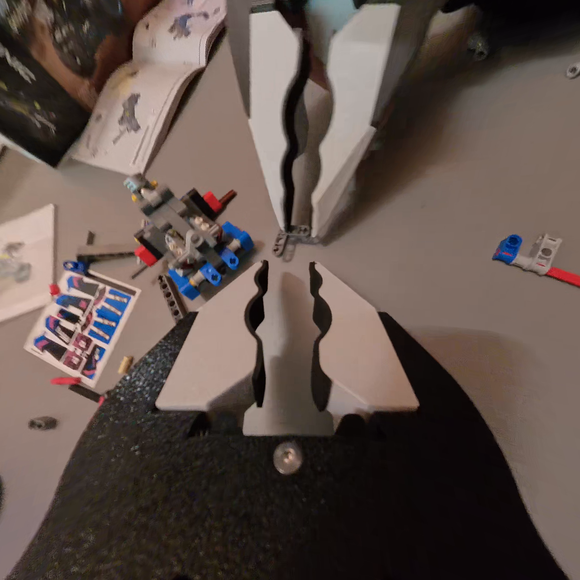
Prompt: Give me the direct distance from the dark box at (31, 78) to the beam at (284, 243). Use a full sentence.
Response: A string stretched from the dark box at (31, 78) to the beam at (284, 243) would measure 26.9 cm.

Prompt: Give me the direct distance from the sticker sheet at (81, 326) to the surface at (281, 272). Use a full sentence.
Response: A string stretched from the sticker sheet at (81, 326) to the surface at (281, 272) would measure 17.2 cm.

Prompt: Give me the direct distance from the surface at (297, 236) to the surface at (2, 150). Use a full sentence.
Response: A string stretched from the surface at (297, 236) to the surface at (2, 150) would measure 38.7 cm.

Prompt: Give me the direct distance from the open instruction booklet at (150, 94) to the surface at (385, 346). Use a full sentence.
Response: A string stretched from the open instruction booklet at (150, 94) to the surface at (385, 346) would measure 31.3 cm.

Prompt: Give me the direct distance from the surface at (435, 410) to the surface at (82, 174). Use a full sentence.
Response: A string stretched from the surface at (435, 410) to the surface at (82, 174) would measure 34.3 cm.

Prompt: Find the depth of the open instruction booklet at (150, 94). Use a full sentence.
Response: Relative to the camera, the open instruction booklet at (150, 94) sits at a depth of 23.9 cm.

